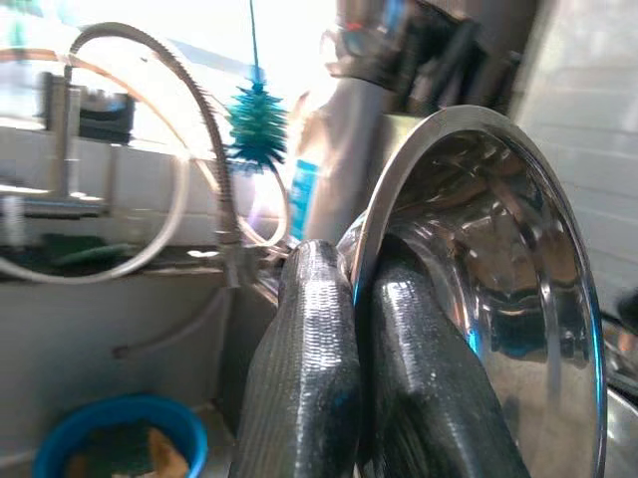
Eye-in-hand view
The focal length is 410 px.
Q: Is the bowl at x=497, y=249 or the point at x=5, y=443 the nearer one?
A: The closer one is the bowl at x=497, y=249.
